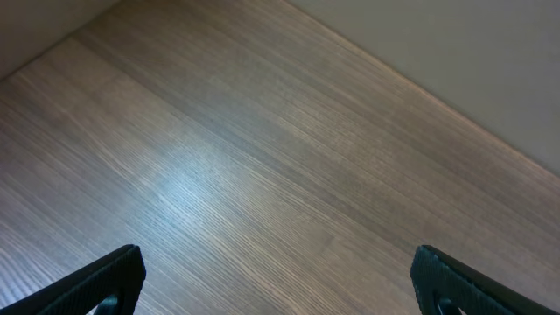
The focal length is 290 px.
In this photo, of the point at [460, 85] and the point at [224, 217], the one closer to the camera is the point at [224, 217].
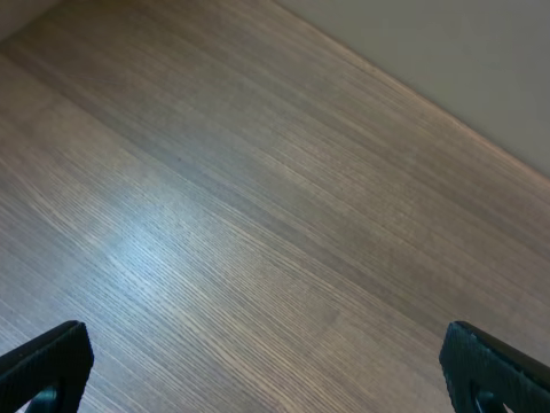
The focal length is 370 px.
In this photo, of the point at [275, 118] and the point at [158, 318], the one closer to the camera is the point at [158, 318].
